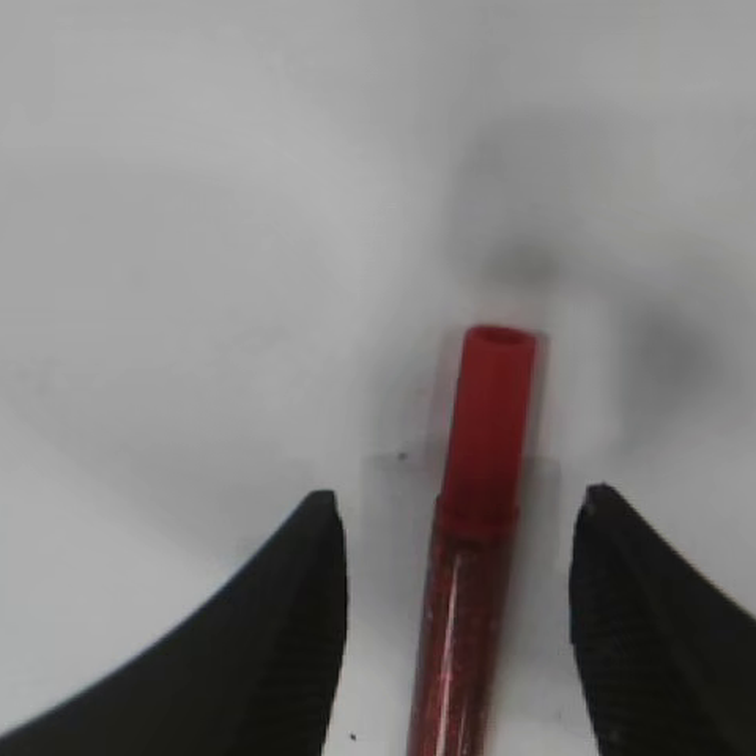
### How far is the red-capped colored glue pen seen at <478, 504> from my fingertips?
Approximately 0.5 cm

